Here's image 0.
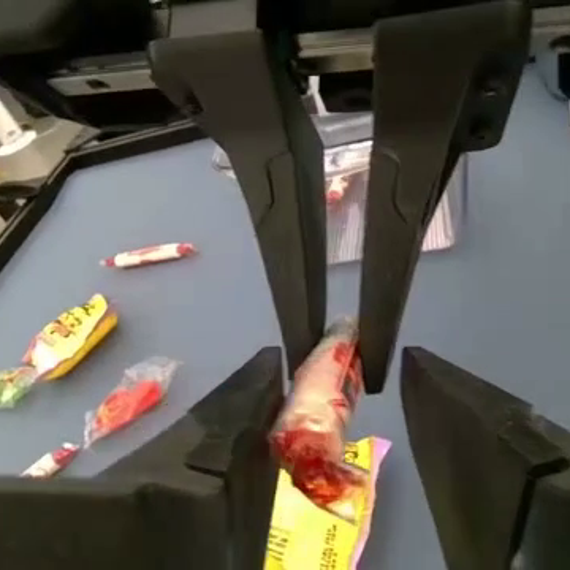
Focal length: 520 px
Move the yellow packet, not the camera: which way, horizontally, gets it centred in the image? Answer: right
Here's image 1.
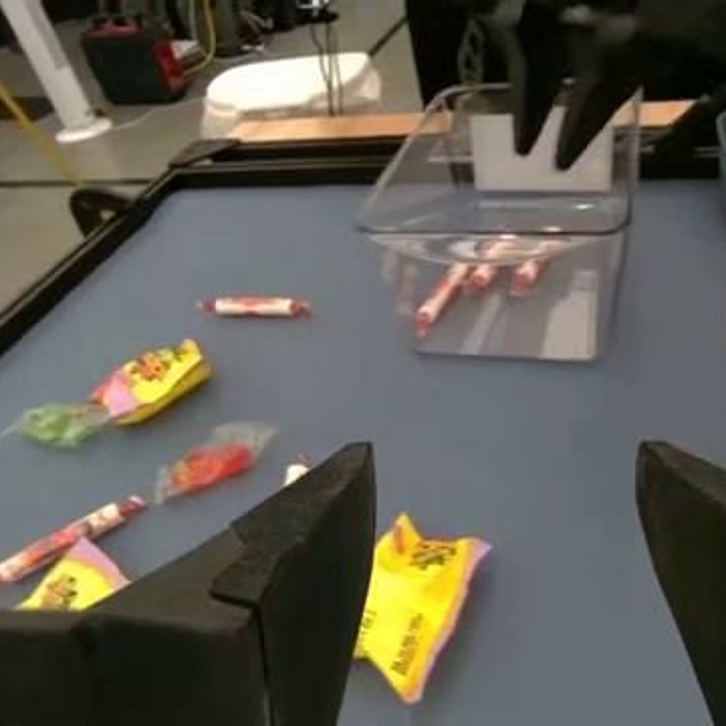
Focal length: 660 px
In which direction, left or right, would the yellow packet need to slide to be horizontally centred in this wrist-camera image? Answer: right
